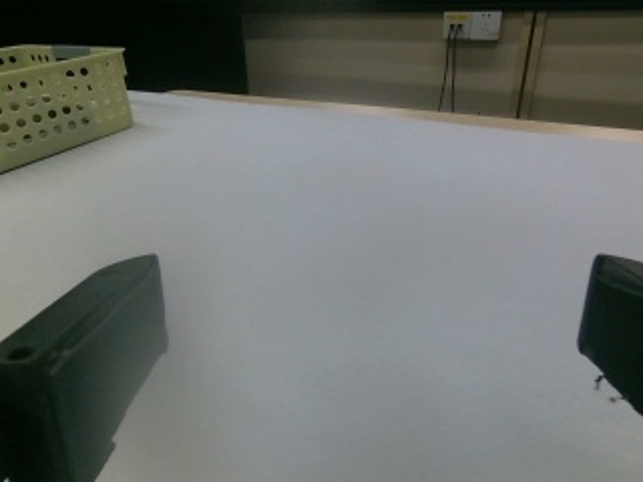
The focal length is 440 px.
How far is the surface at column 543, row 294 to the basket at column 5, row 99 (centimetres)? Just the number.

45.0

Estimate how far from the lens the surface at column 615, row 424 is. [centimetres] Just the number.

15.1

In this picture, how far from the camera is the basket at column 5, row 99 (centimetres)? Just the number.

38.5

